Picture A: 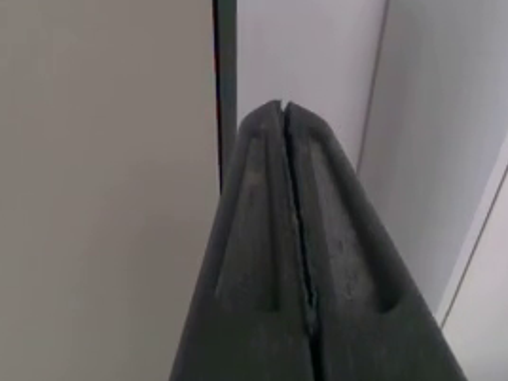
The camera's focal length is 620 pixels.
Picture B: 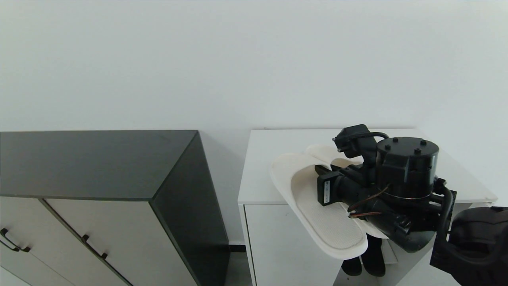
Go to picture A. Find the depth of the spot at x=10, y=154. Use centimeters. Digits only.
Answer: 36.8
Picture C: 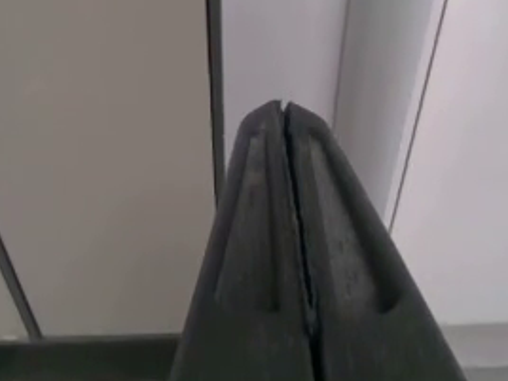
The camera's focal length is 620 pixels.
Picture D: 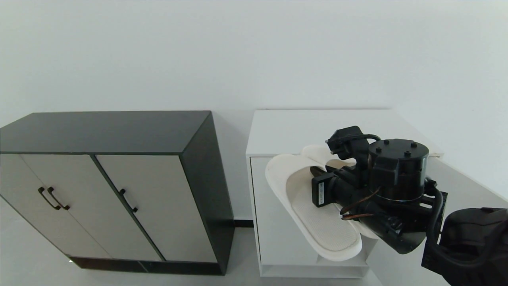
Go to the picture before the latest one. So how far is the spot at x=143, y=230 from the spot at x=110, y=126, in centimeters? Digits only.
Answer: 14.4
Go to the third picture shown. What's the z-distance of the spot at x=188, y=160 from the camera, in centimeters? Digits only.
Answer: 58.2
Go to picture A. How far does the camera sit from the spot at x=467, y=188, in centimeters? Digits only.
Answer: 45.8
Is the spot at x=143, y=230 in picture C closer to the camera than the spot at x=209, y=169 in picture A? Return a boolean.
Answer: false
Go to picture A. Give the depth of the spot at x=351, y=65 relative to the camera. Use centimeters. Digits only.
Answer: 67.7
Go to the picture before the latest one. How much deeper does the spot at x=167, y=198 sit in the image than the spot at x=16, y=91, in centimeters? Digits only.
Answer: 10.2
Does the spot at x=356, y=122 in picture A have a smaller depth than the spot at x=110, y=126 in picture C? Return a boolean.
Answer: false
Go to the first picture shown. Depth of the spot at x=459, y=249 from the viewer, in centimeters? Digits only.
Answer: 48.1
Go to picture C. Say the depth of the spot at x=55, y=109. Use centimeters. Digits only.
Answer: 53.2
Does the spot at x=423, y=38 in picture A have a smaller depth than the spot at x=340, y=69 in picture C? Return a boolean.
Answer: true
